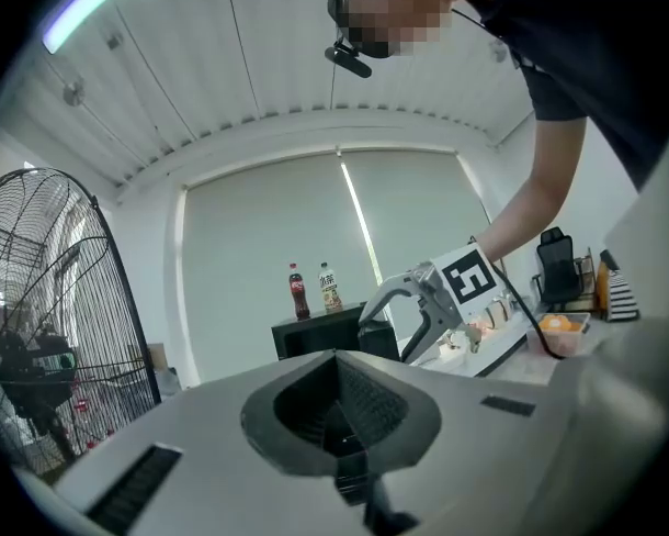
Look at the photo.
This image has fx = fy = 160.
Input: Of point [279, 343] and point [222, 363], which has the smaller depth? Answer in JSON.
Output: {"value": "point [279, 343]"}
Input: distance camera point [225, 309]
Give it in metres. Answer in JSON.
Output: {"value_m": 1.24}
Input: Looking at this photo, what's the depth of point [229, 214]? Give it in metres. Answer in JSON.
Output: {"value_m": 1.40}
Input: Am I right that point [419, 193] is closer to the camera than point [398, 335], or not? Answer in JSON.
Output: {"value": false}
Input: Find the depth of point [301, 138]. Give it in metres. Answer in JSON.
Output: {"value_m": 1.44}
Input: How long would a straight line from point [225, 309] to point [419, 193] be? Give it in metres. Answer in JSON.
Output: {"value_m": 2.22}
